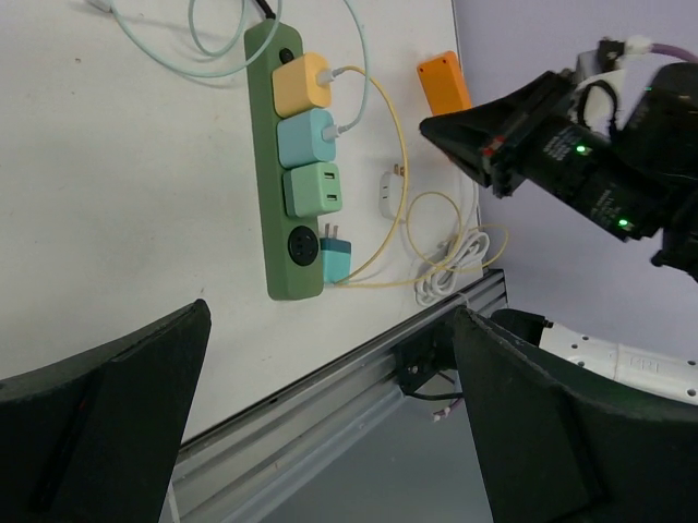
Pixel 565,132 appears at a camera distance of 32.5 centimeters.
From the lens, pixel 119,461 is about 9.2 centimeters away.
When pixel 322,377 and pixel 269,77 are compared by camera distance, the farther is pixel 322,377.
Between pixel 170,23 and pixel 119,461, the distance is 33.8 centimeters.
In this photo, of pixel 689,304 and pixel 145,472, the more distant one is pixel 689,304.
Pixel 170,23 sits 32.6 centimeters from the camera.
